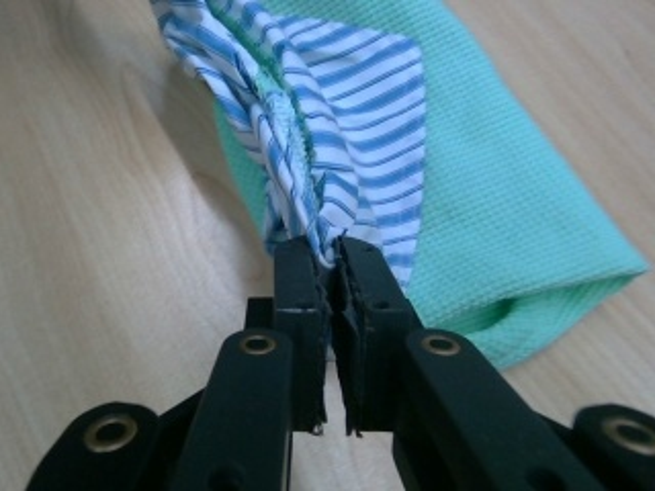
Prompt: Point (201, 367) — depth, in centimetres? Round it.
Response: 13 cm

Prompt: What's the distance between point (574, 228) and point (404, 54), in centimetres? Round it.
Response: 9 cm

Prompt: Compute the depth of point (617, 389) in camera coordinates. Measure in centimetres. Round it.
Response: 16 cm

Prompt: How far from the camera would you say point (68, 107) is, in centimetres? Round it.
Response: 15 cm

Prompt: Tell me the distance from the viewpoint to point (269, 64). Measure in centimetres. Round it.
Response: 12 cm

